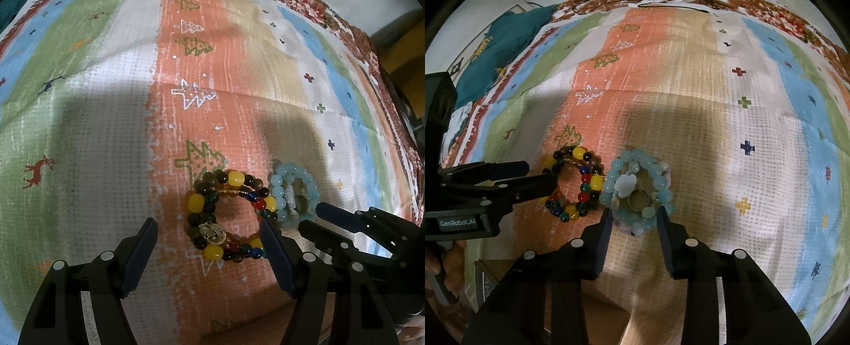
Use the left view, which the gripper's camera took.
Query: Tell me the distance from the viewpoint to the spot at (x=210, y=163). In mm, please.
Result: about 147 mm
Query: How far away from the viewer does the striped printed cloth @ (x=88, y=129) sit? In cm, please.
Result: about 11.9 cm
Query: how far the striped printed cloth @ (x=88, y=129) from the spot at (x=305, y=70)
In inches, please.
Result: about 12.3 in
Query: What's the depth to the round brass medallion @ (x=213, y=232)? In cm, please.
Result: about 12.6 cm
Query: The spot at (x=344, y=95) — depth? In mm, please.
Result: about 274 mm
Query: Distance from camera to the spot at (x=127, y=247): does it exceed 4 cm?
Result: yes
